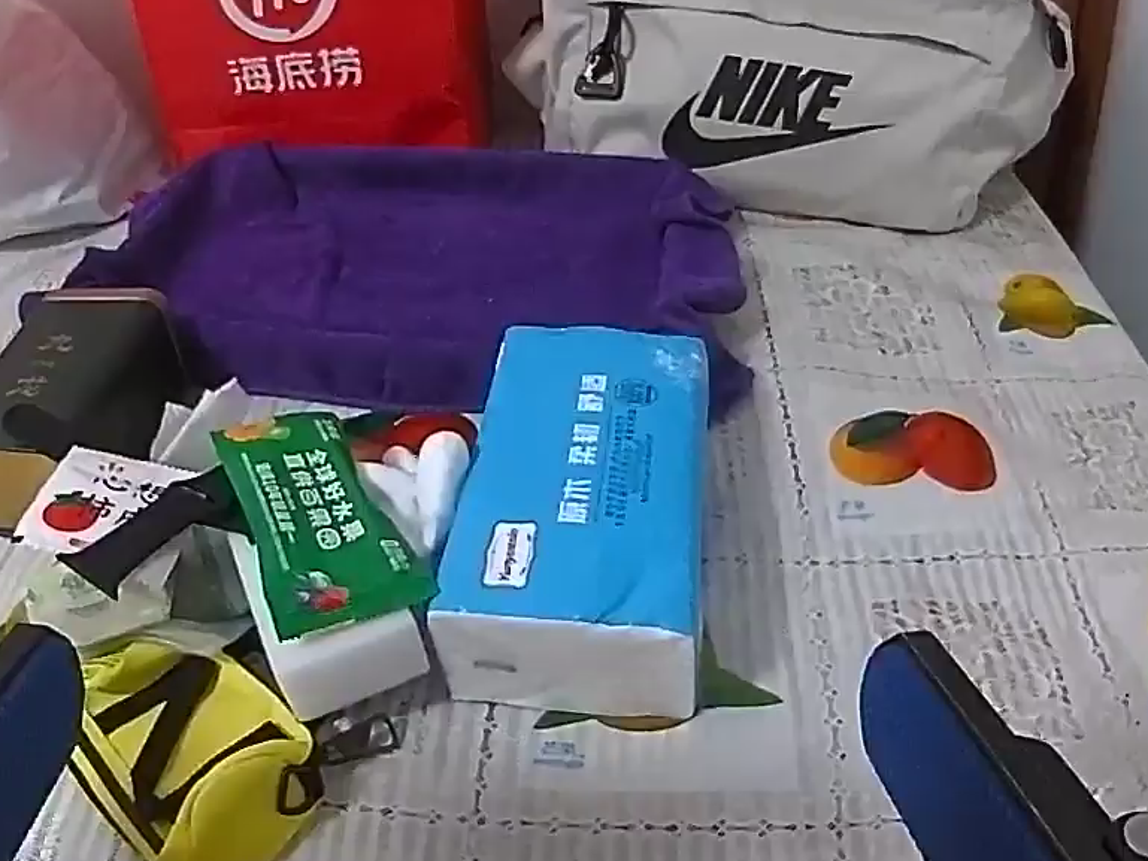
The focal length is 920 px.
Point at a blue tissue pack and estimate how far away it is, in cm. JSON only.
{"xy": [574, 551], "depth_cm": 29.7}
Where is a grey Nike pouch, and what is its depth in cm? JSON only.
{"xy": [823, 79], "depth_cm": 51.2}
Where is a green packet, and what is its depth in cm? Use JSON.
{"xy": [333, 557], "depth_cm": 31.0}
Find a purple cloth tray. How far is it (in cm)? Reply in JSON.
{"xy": [317, 275], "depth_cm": 54.1}
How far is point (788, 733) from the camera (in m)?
0.293
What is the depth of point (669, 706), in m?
0.299
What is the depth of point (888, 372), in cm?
43.8
